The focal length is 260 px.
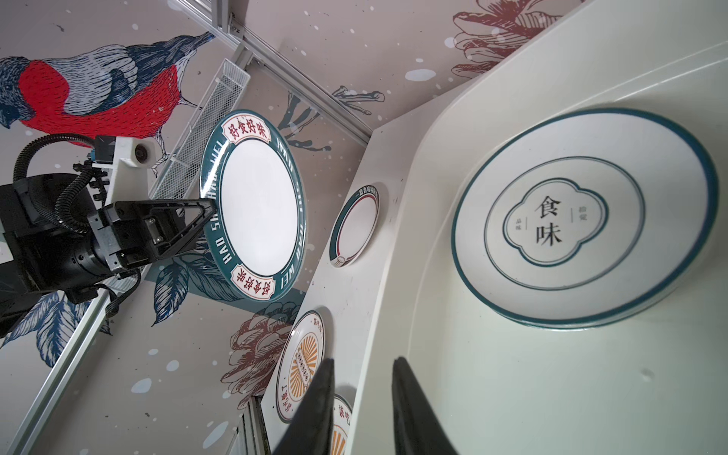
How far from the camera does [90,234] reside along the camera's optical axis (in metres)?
0.289

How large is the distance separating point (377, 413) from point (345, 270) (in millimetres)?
317

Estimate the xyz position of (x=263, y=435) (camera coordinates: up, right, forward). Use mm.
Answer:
(-415, -208, 534)

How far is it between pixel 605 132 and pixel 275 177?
28.4cm

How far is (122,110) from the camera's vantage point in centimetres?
51.5

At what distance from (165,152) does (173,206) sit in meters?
0.345

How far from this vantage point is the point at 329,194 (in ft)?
2.397

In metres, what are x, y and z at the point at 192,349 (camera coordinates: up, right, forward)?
(-0.272, -0.394, 0.590)

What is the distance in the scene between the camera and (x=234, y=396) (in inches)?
25.08

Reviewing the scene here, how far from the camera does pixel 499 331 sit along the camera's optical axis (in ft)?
0.761

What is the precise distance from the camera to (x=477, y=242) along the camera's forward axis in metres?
0.267

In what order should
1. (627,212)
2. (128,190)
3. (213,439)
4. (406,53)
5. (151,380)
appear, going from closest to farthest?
(627,212) → (128,190) → (406,53) → (151,380) → (213,439)

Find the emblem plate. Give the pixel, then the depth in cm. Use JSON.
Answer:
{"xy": [583, 220], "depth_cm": 20.1}

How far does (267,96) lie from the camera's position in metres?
0.640

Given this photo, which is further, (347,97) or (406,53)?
(347,97)

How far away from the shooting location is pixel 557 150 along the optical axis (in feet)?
0.785

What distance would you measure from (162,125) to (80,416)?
22.39 inches
